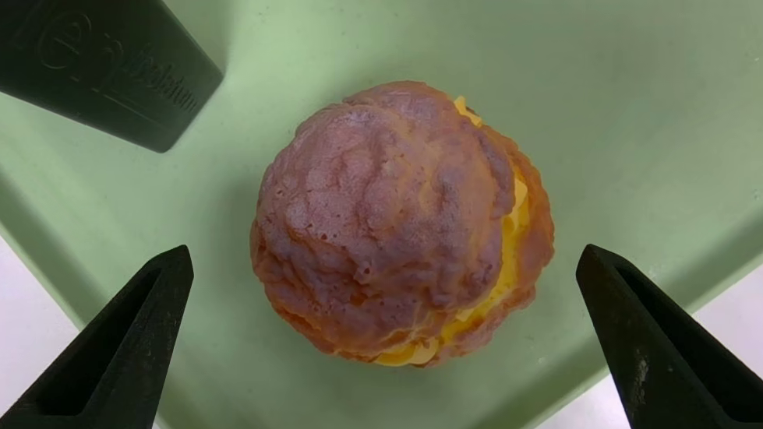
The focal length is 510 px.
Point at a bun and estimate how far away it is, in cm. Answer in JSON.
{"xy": [393, 226], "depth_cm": 10.4}
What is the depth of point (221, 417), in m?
0.171
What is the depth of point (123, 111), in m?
0.123
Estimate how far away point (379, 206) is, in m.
0.102
